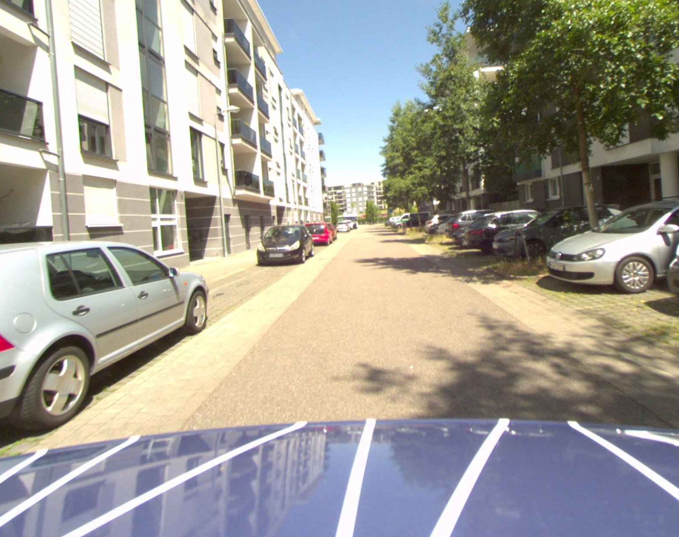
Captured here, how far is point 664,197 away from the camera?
1308 centimetres

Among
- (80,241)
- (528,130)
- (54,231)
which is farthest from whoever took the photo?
(80,241)

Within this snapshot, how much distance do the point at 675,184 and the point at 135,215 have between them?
18347 millimetres

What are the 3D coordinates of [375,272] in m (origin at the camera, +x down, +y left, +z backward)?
(0.08, -1.15, -12.04)

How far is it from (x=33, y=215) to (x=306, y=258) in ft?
32.2

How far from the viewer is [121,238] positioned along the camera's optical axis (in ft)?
39.8

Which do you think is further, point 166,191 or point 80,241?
point 166,191

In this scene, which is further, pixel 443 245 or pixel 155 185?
pixel 443 245

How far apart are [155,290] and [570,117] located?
34.9 feet

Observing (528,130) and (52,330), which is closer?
(52,330)

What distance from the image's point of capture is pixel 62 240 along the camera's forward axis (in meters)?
9.76

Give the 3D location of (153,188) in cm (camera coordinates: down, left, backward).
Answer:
(-279, 625, -1376)

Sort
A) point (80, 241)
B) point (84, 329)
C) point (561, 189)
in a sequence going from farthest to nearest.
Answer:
1. point (561, 189)
2. point (80, 241)
3. point (84, 329)

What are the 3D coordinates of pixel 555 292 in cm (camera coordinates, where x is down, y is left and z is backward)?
(45, -422, -741)

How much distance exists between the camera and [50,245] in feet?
31.5

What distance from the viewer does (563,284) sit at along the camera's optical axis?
684 cm

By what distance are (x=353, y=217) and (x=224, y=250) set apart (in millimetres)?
48139

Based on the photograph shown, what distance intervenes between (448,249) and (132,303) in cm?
1472

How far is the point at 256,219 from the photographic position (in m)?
25.7

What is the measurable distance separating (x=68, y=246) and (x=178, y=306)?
658cm

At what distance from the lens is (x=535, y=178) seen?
23.5m

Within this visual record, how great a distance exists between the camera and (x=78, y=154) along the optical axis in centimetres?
1055

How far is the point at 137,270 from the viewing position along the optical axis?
4801 mm
